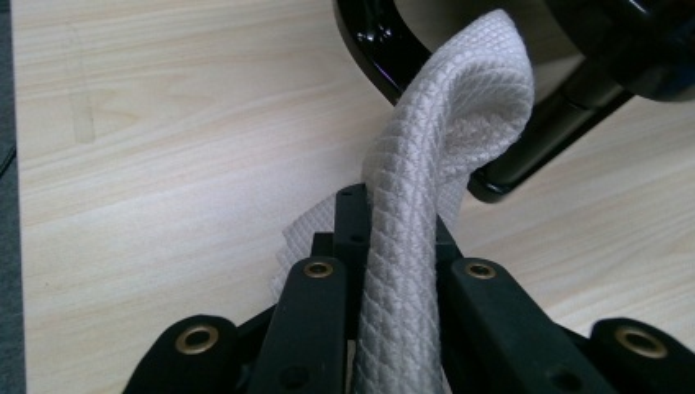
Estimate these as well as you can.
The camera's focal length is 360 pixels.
d_depth(the surface at (277, 294), the white quilted cloth near (426, 197)):
8 cm
nearer the camera, the surface at (131, 322) or the surface at (435, 107):
The surface at (435, 107)
the surface at (445, 69) depth from viewpoint:
9 cm
closer: the surface at (690, 224) or the surface at (376, 348):
The surface at (376, 348)
